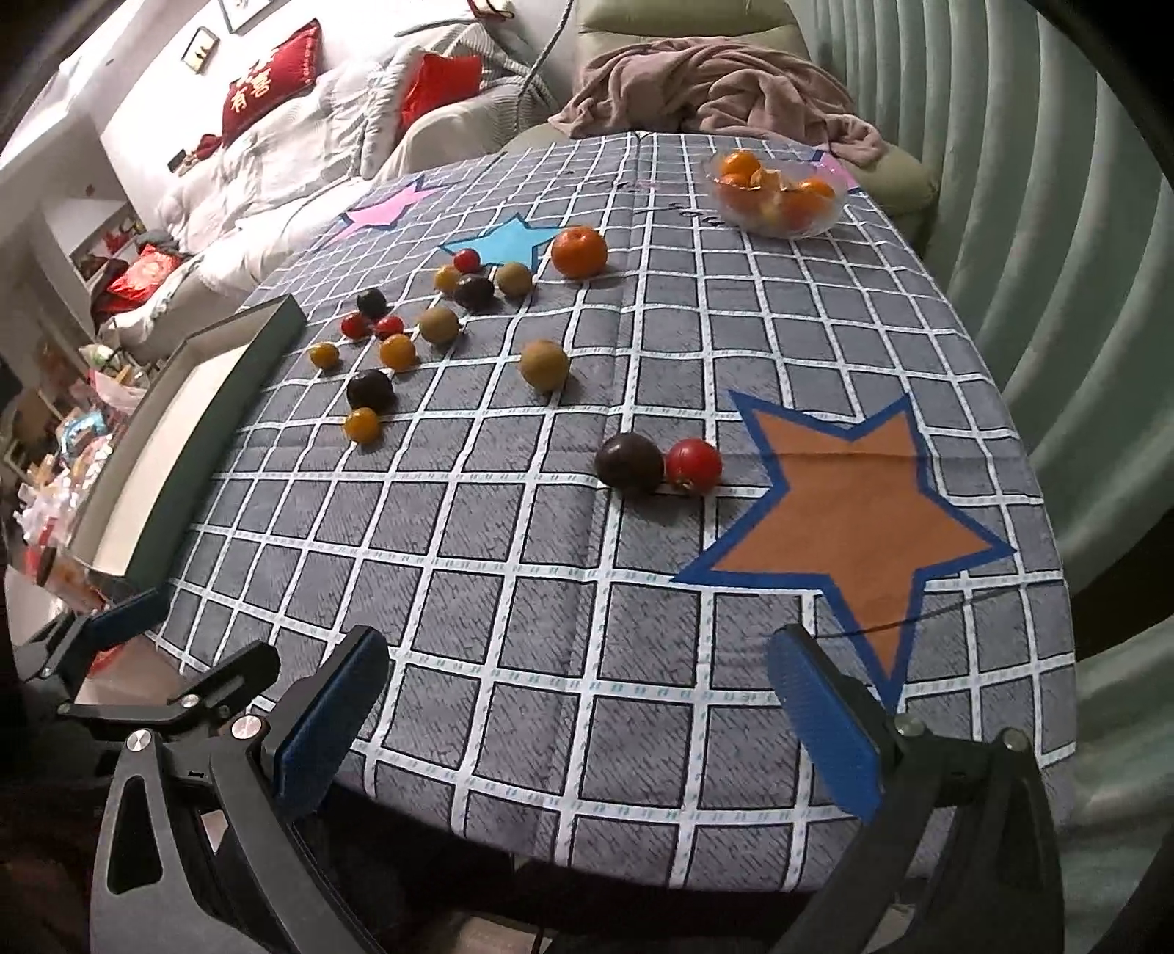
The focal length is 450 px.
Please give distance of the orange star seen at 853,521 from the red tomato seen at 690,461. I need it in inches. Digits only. 3.0
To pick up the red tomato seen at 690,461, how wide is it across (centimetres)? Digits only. 2.3
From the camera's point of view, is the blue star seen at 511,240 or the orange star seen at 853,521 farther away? blue star
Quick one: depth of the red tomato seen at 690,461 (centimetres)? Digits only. 17.3
